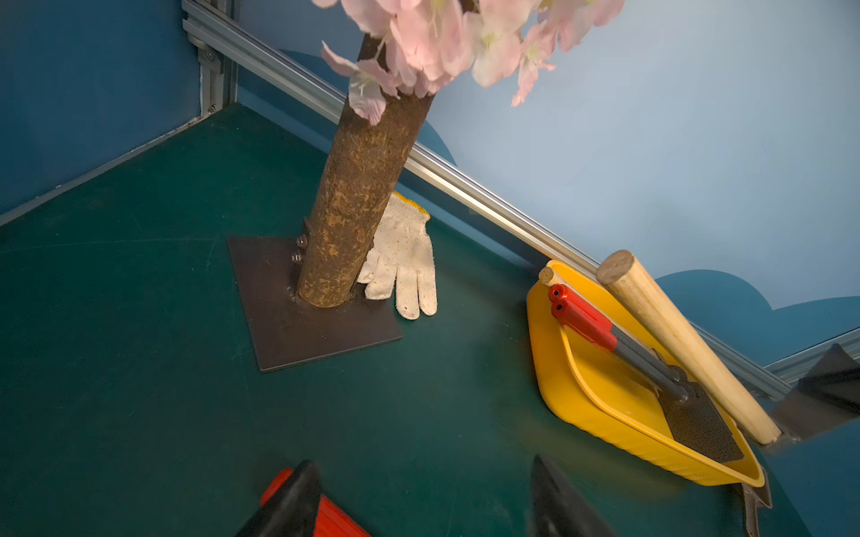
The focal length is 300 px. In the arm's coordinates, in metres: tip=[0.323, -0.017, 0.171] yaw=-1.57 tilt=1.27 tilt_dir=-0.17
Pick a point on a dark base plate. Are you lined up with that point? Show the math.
Dark base plate: at (300, 332)
Spot straight below the gripper: (309, 531)
Error right in the image ≈ -0.043 m
Error up in the image ≈ 0.132 m
Image right, in the arm's axes = (cos(yaw), sin(yaw)) = (cos(-1.57), sin(-1.57)) = (0.001, -1.000)
Image up, in the arm's axes = (-sin(yaw), cos(yaw)) = (1.000, 0.001)
Move = error right × image right + error up × image up = -0.043 × (0.001, -1.000) + 0.132 × (1.000, 0.001) = (0.132, 0.043) m
New position = tip + move = (0.323, -0.017) + (0.132, 0.043) = (0.455, 0.026) m
Distance to move = √(0.132² + 0.043²) = 0.139 m
Lined up (within 0.02 m)? 0.139 ≥ 0.02, so no
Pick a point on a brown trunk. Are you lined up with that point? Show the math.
Brown trunk: at (368, 153)
Spot straight below the gripper: (309, 531)
Error right in the image ≈ -0.042 m (as if seen from straight overhead; perspective puts the point's pixel right of the landing spot)
Error up in the image ≈ 0.166 m
Image right, in the arm's axes = (cos(yaw), sin(yaw)) = (cos(-1.57), sin(-1.57)) = (0.001, -1.000)
Image up, in the arm's axes = (-sin(yaw), cos(yaw)) = (1.000, 0.001)
Move = error right × image right + error up × image up = -0.042 × (0.001, -1.000) + 0.166 × (1.000, 0.001) = (0.166, 0.042) m
New position = tip + move = (0.323, -0.017) + (0.166, 0.042) = (0.489, 0.025) m
Distance to move = √(0.166² + 0.042²) = 0.171 m
Lined up (within 0.02 m)? 0.171 ≥ 0.02, so no
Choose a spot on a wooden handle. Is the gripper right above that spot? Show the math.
Wooden handle: at (622, 274)
Spot straight below the gripper: (309, 531)
Error right in the image ≈ 0.204 m
Error up in the image ≈ 0.173 m
Image right, in the arm's axes = (cos(yaw), sin(yaw)) = (cos(-1.57), sin(-1.57)) = (0.001, -1.000)
Image up, in the arm's axes = (-sin(yaw), cos(yaw)) = (1.000, 0.001)
Move = error right × image right + error up × image up = 0.204 × (0.001, -1.000) + 0.173 × (1.000, 0.001) = (0.173, -0.204) m
New position = tip + move = (0.323, -0.017) + (0.173, -0.204) = (0.496, -0.221) m
Distance to move = √(0.173² + (-0.204)²) = 0.267 m
Lined up (within 0.02 m)? 0.267 ≥ 0.02, so no
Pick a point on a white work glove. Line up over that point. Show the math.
White work glove: at (401, 252)
Spot straight below the gripper: (309, 531)
Error right in the image ≈ 0.046 m
Error up in the image ≈ 0.280 m
Image right, in the arm's axes = (cos(yaw), sin(yaw)) = (cos(-1.57), sin(-1.57)) = (0.001, -1.000)
Image up, in the arm's axes = (-sin(yaw), cos(yaw)) = (1.000, 0.001)
Move = error right × image right + error up × image up = 0.046 × (0.001, -1.000) + 0.280 × (1.000, 0.001) = (0.280, -0.046) m
New position = tip + move = (0.323, -0.017) + (0.280, -0.046) = (0.603, -0.063) m
Distance to move = √(0.280² + (-0.046)²) = 0.284 m
Lined up before the move (within 0.02 m)? 0.284 ≥ 0.02, so no
